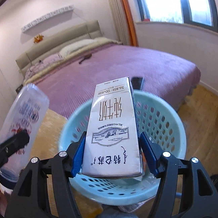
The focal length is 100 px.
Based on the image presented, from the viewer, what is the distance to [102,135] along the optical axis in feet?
0.34

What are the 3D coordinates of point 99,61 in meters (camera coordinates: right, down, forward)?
(-0.106, -0.507, 1.039)

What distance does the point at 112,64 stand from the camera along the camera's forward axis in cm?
89.6

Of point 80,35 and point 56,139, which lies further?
point 80,35

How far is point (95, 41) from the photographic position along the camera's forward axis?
1486 mm

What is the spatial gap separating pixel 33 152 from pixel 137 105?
0.31m

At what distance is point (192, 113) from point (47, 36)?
276.7 centimetres

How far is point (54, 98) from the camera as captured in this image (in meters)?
0.74

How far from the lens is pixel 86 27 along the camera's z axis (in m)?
1.63

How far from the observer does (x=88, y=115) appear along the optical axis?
11.37 inches

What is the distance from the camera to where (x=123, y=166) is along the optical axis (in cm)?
7.7

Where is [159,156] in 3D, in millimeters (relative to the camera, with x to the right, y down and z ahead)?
(42, 39, 72)

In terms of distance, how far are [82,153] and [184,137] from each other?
0.585 feet

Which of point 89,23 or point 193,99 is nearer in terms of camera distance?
point 193,99

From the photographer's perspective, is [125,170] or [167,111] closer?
[125,170]

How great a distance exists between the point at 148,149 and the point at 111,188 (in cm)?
18.3

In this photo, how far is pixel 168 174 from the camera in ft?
0.17
